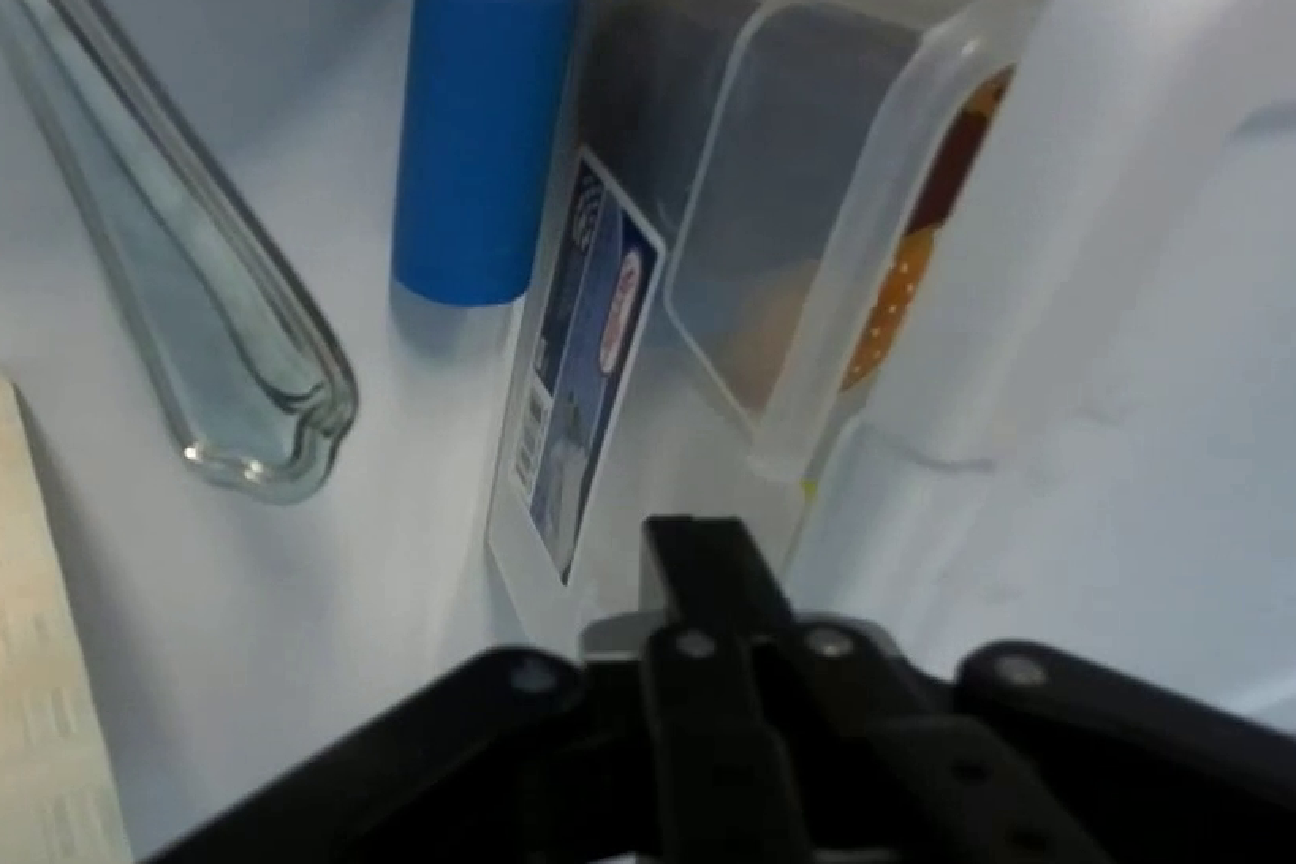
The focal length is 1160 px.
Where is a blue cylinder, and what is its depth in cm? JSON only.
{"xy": [488, 132], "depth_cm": 22.0}
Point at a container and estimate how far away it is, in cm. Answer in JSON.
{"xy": [804, 195], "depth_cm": 16.7}
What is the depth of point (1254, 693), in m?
0.285
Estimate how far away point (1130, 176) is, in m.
0.134
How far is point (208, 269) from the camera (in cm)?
12.8
